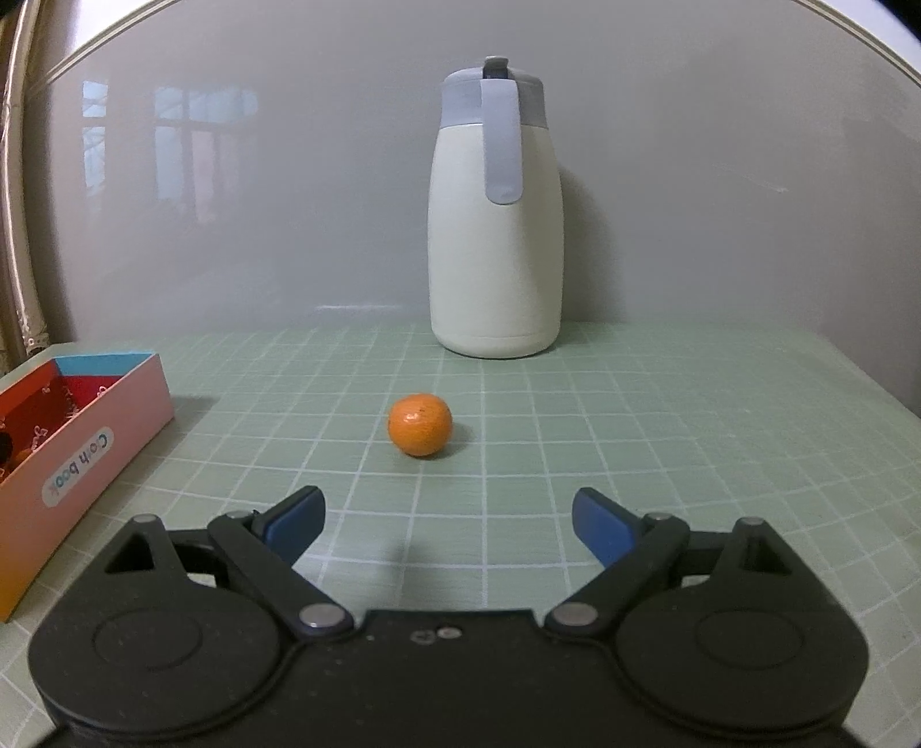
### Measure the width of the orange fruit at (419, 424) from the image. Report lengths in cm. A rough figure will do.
about 4 centimetres

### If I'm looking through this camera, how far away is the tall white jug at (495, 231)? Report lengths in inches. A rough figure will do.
about 13 inches

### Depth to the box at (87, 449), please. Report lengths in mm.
about 198 millimetres

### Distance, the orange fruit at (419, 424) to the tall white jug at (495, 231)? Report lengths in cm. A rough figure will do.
about 18 centimetres

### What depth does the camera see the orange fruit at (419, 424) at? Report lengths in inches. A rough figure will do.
about 9 inches

